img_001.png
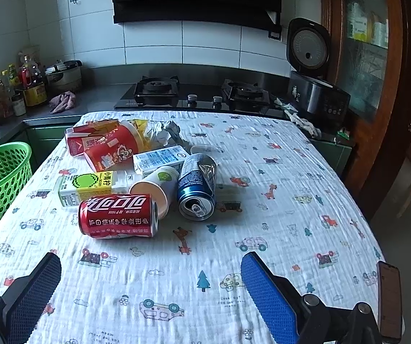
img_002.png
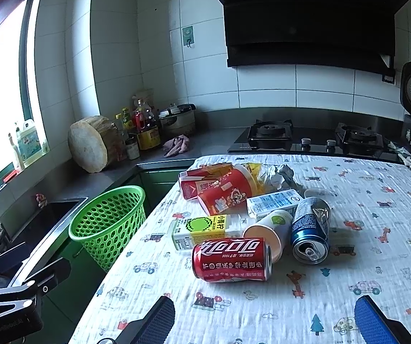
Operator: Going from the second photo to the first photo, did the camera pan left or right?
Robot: Right
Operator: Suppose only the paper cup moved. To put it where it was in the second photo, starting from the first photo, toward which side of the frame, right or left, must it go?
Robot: Right
